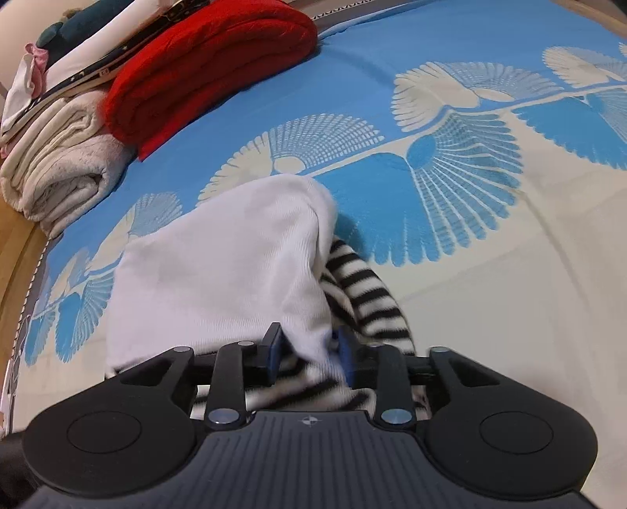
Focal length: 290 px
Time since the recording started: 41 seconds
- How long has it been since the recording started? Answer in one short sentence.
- It has been 41 seconds since the recording started.
- Which is further off, the white fabric at (220, 274) or the red cloth at (207, 66)?
- The red cloth
- Which is nearest the camera out of the surface at (517, 164) and the surface at (227, 96)?
- The surface at (517, 164)
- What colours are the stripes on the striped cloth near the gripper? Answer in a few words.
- Black and white
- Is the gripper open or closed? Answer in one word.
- Open
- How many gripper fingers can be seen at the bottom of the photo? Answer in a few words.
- Two fingers
